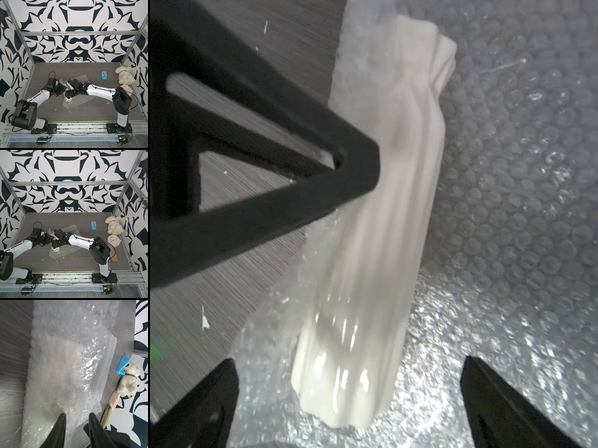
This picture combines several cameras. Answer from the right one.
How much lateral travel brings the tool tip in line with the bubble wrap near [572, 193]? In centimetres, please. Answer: right by 11.5
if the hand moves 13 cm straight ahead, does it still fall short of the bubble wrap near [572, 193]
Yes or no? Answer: No.
